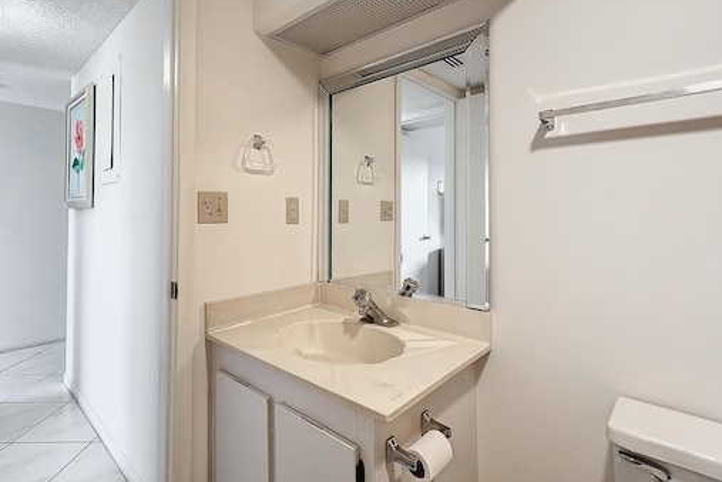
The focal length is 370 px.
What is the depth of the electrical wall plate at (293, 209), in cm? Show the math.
Opposite edges: (292, 196), (292, 224)
Actual size ≈ 12.6 cm
Size in the image = 224 - 196 = 28 px
Depth = focal length * actual size / size in the image = 370 * 12.6 / 28 = 166.5 cm
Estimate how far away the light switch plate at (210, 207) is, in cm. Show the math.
Opposite edges: (212, 191), (212, 224)
Actual size ≈ 12.3 cm
Size in the image = 224 - 191 = 33 px
Depth = focal length * actual size / size in the image = 370 * 12.3 / 33 = 137.9 cm
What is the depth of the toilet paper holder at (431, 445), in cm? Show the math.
Opposite edges: (429, 411), (389, 462)
Actual size ≈ 15.1 cm
Size in the image = sqrt((429 - 389)^2 + (462 - 411)^2) = 65 px
Depth = focal length * actual size / size in the image = 370 * 15.1 / 65 = 86.0 cm
